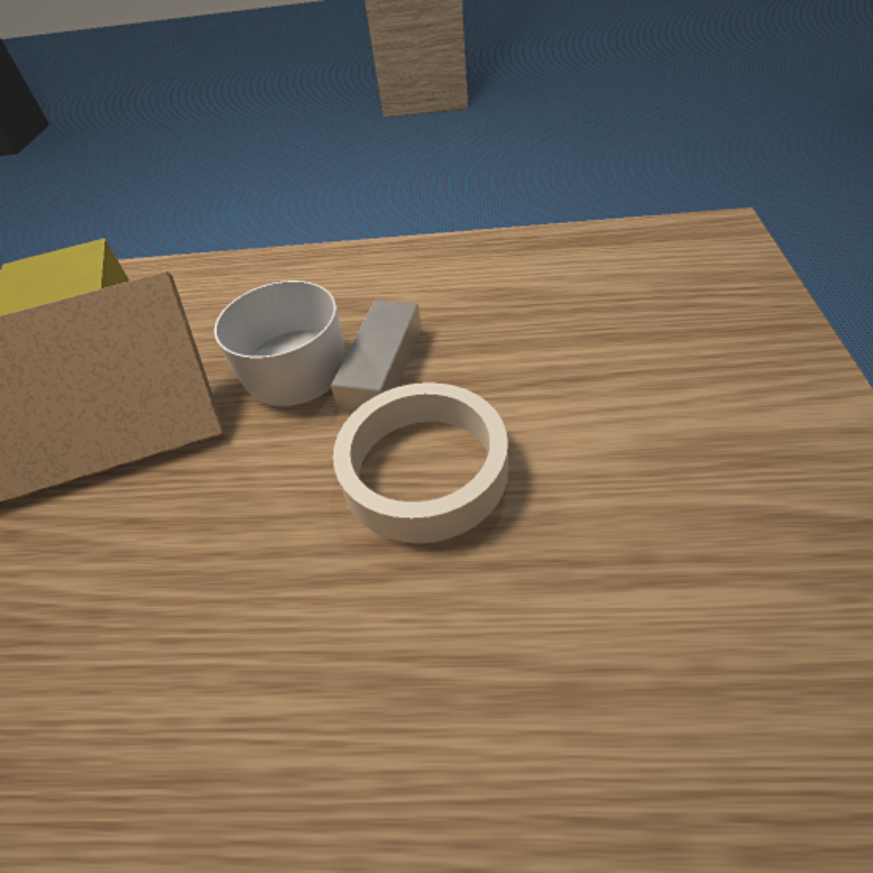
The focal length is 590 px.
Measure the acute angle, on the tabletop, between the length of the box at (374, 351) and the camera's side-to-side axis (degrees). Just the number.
76
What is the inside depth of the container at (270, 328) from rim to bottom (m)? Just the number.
0.039
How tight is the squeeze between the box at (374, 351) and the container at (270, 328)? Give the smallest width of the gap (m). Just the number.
0.006
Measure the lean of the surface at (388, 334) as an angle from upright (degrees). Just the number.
90
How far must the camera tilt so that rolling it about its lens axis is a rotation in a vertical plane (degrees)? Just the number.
49
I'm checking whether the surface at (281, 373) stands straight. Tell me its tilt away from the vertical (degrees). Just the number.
2
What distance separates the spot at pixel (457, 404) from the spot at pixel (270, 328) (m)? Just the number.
0.161
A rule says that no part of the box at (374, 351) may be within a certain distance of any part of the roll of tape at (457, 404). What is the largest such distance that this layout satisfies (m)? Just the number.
0.004
